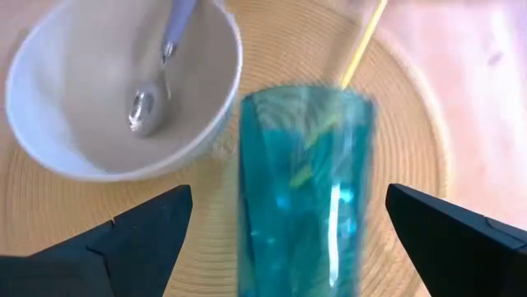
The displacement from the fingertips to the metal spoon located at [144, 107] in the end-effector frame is 11.9 centimetres left, 0.8 centimetres up and 13.5 centimetres forward.
